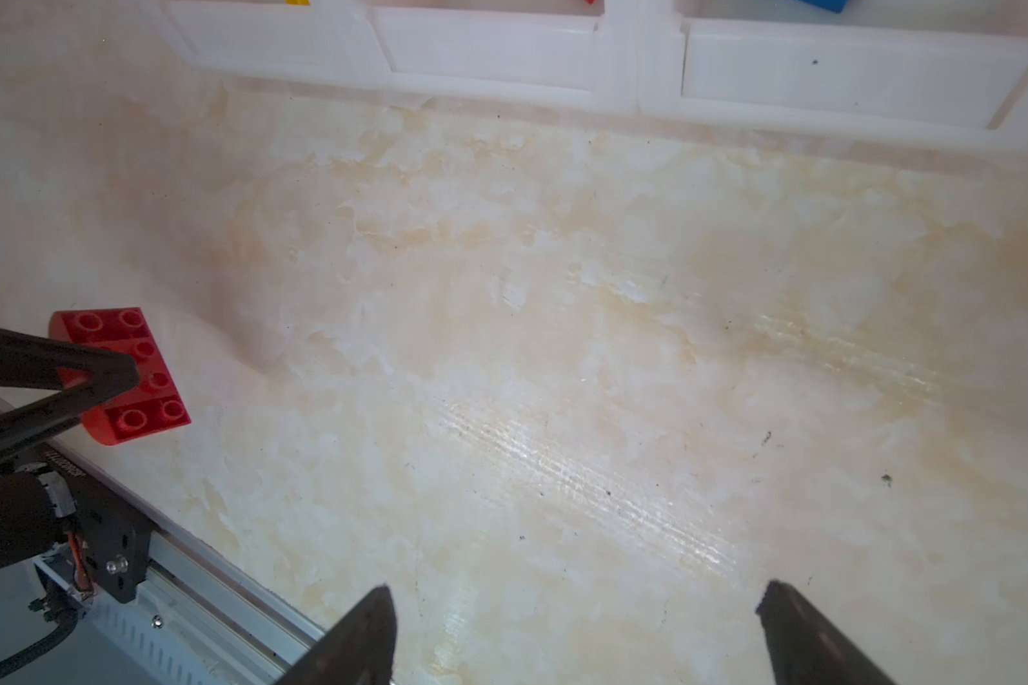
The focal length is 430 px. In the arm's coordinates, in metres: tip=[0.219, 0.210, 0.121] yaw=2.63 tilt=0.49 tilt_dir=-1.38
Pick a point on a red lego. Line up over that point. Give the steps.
Red lego: at (149, 410)
Where the gripper would land: (652, 458)
Offset right in the picture ≈ -0.256 m
Offset up in the picture ≈ 0.015 m
Picture right, in the arm's axes = (cos(yaw), sin(yaw)) = (cos(2.63), sin(2.63)) = (-0.872, 0.490)
Picture up, in the arm's axes = (-sin(yaw), cos(yaw)) = (-0.490, -0.872)
Move = offset right · picture right + offset up · picture up = -0.256 · (-0.872, 0.490) + 0.015 · (-0.490, -0.872) = (0.216, -0.139) m
Target = tip + move = (0.219, 0.210) + (0.216, -0.139) = (0.435, 0.071) m
Length of the move = √(0.216² + (-0.139)²) = 0.257 m
Lined up to begin with (within 0.02 m)? 0.257 ≥ 0.02, so no
